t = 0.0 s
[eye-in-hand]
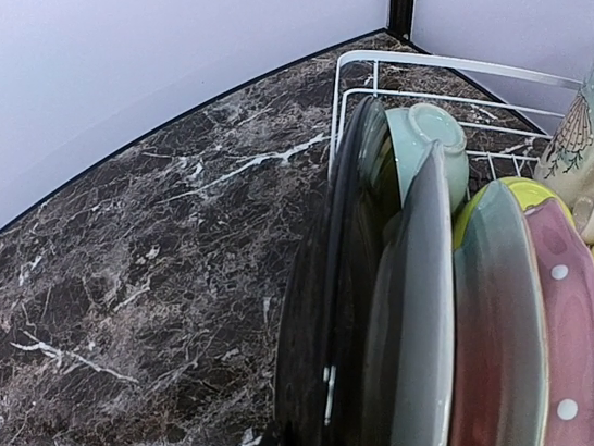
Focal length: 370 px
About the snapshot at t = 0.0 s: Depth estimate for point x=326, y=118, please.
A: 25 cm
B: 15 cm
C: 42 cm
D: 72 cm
C

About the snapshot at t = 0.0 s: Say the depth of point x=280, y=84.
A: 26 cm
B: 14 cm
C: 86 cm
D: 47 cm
D

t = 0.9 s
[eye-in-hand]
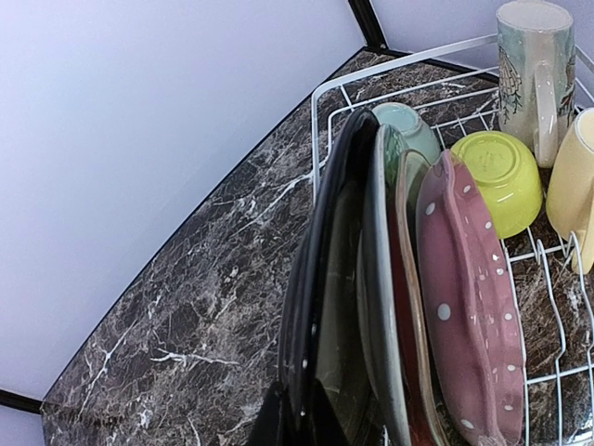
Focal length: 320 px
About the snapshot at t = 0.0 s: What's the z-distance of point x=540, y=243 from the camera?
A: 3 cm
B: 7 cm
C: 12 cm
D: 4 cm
C

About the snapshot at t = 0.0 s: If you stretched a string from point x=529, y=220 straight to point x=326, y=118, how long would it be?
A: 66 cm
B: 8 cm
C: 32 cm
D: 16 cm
C

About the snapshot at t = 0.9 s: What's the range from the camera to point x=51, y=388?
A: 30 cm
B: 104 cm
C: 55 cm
C

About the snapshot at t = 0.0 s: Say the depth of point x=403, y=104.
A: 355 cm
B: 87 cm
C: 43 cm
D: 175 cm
C

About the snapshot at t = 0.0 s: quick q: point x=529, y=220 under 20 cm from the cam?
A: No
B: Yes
B

